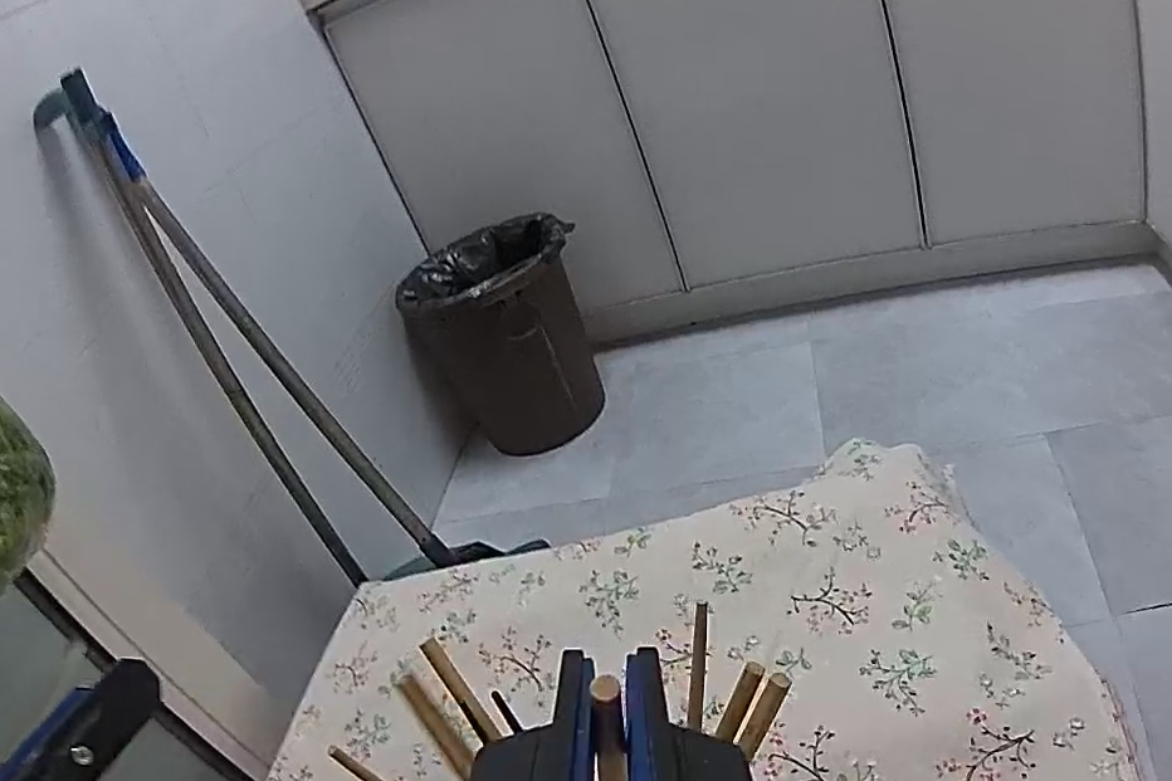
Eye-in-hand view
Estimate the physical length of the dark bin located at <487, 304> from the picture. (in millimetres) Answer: It's 367 millimetres long.
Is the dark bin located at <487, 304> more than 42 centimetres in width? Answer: No
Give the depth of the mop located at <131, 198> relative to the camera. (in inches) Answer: 21.7 inches, roughly.
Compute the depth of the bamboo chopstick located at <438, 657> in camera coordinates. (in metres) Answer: Its depth is about 0.341 metres.
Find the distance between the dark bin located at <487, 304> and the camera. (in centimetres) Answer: I'd estimate 102.6 centimetres.
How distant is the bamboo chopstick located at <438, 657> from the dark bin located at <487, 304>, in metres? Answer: I'd say 0.764 metres.
